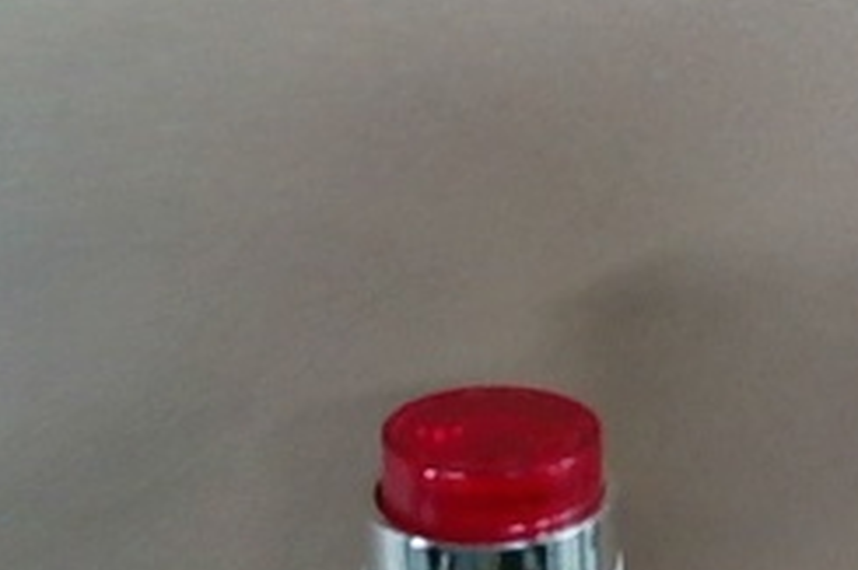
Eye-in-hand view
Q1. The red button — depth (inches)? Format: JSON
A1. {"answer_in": 5.7}

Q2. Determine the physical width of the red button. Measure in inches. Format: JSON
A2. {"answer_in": 0.9}

